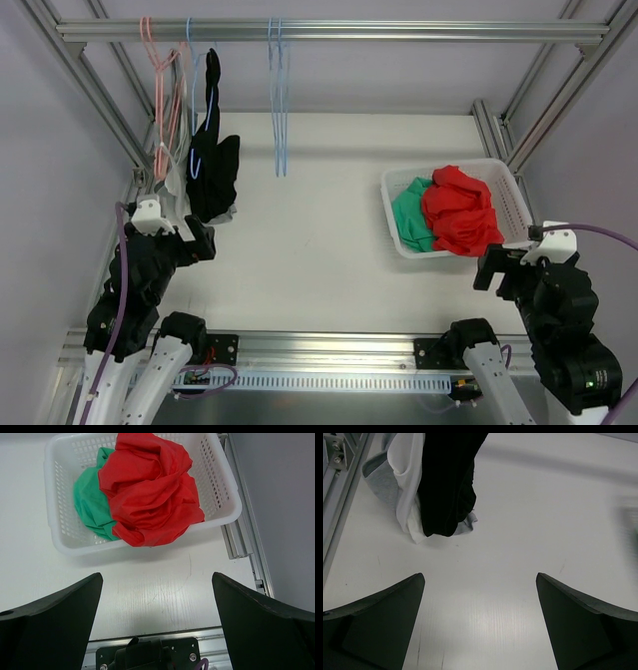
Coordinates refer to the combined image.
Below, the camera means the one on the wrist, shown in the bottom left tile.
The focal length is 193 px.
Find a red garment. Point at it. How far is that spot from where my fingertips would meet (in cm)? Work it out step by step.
Where the fingertips would meet: pixel (156, 577), depth: about 14.9 cm
Red garment: pixel (150, 487), depth: about 31.3 cm
Ahead = object depth - fingertip depth = 31.3 - 14.9 = 16.4 cm
Right of the fingertips: about -1.1 cm
Down from the fingertips: about -12.6 cm
Total distance = sqrt(ahead^2 + right^2 + down^2) = sqrt(16.4^2 + (-1.1)^2 + (-12.6)^2) = 20.7 cm
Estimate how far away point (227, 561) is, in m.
0.434
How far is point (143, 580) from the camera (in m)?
0.417
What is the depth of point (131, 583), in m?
0.415
